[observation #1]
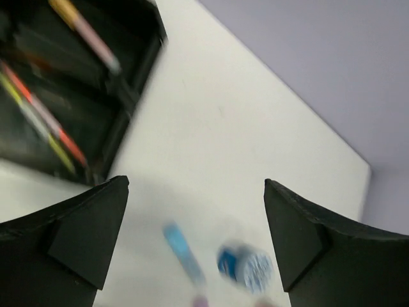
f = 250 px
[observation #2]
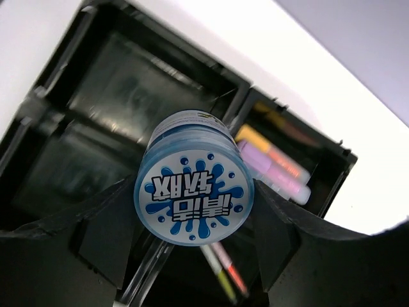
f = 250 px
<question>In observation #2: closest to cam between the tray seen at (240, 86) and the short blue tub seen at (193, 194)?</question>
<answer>The short blue tub</answer>
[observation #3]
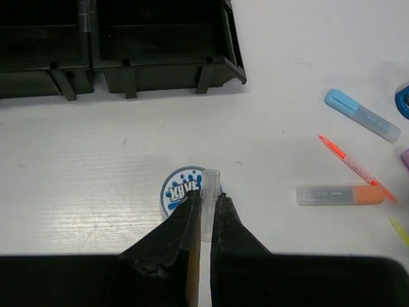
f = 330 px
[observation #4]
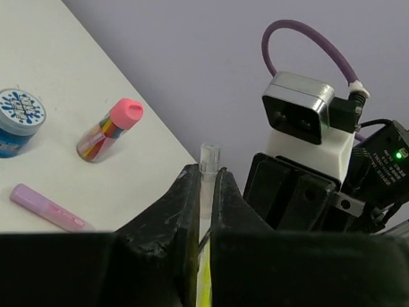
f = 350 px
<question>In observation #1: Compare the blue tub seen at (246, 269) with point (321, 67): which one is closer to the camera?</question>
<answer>The blue tub seen at (246, 269)</answer>
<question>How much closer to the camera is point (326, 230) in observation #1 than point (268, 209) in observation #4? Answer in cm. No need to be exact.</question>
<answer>15cm</answer>
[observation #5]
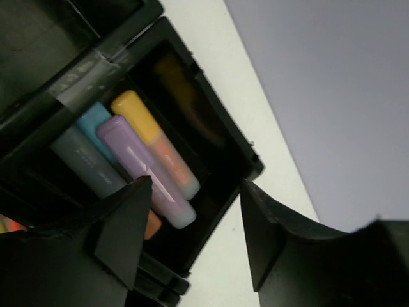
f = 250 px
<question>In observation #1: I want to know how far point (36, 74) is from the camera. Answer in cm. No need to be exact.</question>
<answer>30cm</answer>
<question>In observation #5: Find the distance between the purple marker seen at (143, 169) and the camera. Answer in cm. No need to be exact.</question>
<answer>20cm</answer>
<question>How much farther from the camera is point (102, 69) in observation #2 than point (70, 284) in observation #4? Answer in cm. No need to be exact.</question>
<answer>25cm</answer>
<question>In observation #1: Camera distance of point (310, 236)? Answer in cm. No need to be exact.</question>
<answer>8cm</answer>
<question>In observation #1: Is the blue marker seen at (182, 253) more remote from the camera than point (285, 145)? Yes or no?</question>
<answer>No</answer>
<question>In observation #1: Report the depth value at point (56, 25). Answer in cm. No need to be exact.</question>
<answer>32cm</answer>
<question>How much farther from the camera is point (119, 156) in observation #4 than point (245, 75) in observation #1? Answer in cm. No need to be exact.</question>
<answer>16cm</answer>
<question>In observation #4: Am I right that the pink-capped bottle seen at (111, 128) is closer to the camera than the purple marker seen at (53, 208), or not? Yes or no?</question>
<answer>No</answer>
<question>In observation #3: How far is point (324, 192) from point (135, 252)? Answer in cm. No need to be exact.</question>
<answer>38cm</answer>
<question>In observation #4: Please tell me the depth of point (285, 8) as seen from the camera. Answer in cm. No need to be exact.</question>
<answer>70cm</answer>
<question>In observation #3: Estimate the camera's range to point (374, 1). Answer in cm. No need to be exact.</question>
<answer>53cm</answer>
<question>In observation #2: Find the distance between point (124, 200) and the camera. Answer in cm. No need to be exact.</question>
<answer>12cm</answer>
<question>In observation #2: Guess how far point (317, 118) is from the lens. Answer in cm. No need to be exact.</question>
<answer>34cm</answer>
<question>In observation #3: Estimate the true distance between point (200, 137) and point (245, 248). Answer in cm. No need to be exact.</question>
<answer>34cm</answer>
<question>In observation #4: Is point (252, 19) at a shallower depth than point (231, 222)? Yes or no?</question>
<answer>No</answer>
